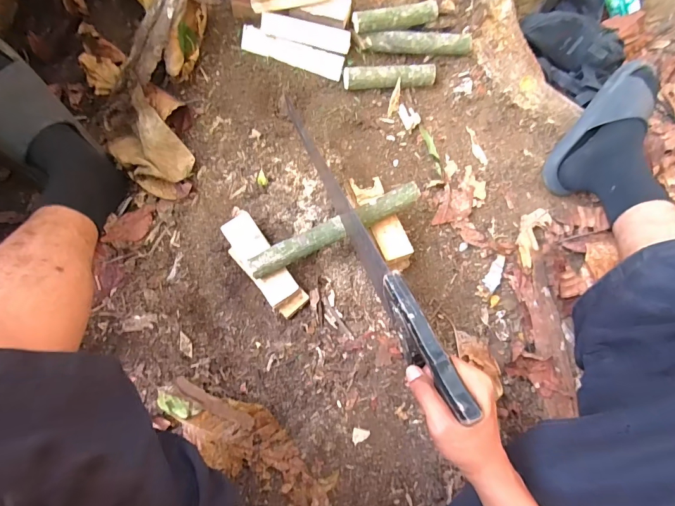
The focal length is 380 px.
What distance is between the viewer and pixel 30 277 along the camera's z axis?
0.39 metres

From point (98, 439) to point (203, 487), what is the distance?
109 millimetres

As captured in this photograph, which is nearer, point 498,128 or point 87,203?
point 87,203

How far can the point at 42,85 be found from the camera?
565 millimetres

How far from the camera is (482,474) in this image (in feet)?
1.19

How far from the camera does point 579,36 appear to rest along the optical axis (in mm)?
804

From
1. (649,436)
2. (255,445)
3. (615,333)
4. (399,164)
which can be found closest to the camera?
(649,436)

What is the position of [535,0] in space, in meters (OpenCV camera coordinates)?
(0.449, -0.574, 0.854)

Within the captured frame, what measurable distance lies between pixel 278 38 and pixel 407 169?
1.102ft

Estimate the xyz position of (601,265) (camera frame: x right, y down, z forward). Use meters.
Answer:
(0.462, 0.022, 0.658)

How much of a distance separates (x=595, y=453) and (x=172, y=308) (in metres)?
0.58

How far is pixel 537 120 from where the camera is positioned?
0.77 metres

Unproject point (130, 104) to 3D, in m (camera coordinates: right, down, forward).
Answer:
(-0.361, -0.259, 0.654)

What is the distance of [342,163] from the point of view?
0.69 meters

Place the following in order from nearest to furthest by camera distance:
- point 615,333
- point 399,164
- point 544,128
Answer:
point 615,333 < point 399,164 < point 544,128

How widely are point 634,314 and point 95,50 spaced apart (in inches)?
37.93

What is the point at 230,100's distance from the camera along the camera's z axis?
2.257 feet

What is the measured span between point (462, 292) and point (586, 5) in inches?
31.29

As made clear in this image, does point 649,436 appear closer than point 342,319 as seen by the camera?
Yes

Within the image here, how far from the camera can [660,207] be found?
546mm

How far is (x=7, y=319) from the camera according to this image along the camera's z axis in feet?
1.10

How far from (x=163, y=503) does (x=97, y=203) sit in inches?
18.90

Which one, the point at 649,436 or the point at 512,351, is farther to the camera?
the point at 512,351
